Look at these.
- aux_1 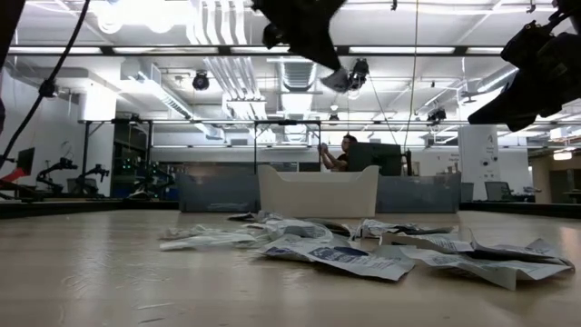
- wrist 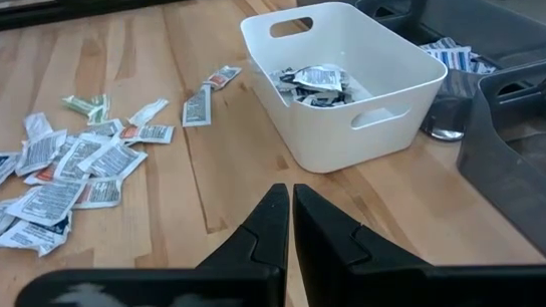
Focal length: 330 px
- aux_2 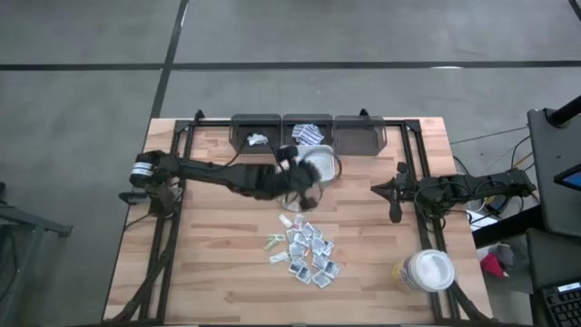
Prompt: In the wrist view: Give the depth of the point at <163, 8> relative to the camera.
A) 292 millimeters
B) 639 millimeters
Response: B

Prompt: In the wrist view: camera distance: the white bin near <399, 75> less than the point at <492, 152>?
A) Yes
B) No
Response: B

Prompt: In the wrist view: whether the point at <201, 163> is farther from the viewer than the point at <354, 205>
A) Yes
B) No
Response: A

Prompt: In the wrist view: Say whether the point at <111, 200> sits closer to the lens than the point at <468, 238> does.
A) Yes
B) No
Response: B

